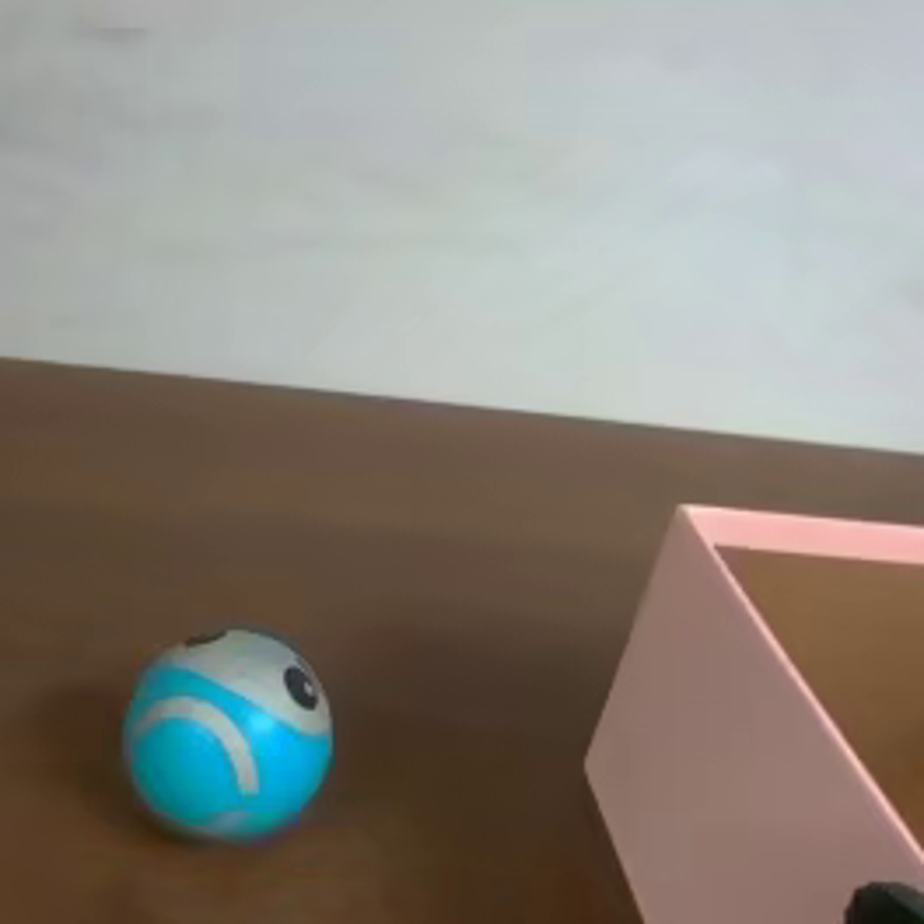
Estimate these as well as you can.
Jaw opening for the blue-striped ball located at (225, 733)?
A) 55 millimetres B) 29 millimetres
A
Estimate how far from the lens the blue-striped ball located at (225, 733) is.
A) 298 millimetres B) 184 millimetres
A
